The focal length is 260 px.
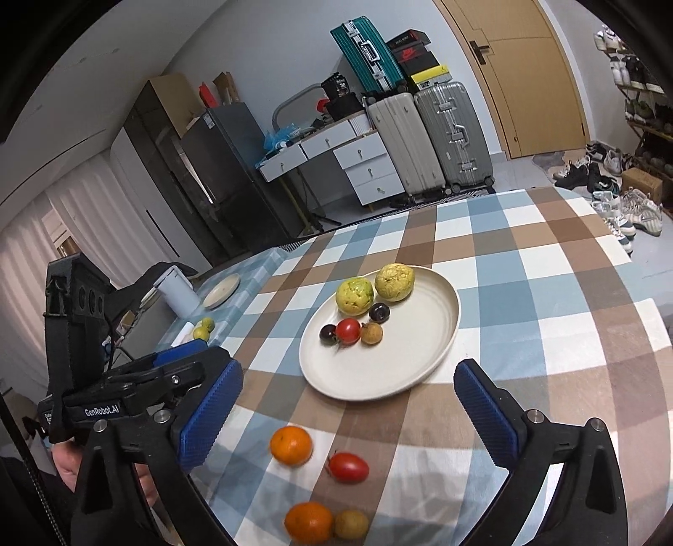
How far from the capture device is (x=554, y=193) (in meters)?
0.354

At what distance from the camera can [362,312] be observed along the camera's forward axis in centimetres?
34.3

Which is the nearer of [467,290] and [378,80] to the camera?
[467,290]

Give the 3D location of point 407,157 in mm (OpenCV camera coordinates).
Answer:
(407, -920, 1587)

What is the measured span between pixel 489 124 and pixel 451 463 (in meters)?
2.328

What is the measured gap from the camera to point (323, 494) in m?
0.185

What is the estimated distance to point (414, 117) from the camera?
4.465 ft

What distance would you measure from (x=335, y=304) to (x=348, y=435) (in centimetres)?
19.5

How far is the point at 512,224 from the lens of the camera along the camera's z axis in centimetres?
35.3

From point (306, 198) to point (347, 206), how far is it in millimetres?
407

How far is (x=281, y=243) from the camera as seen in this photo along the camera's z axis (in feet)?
7.723

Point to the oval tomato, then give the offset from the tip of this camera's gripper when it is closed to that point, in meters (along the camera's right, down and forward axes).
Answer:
(348,466), offset (-0.001, 0.111, 0.050)

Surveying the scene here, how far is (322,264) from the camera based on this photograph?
0.551 meters

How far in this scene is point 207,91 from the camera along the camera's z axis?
1692 mm

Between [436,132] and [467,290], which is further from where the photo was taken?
[436,132]

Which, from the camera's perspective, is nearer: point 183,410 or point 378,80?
point 183,410

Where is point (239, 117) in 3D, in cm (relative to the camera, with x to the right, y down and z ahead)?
(-99.0, -157.5, 180.2)

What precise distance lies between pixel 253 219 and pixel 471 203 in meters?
2.171
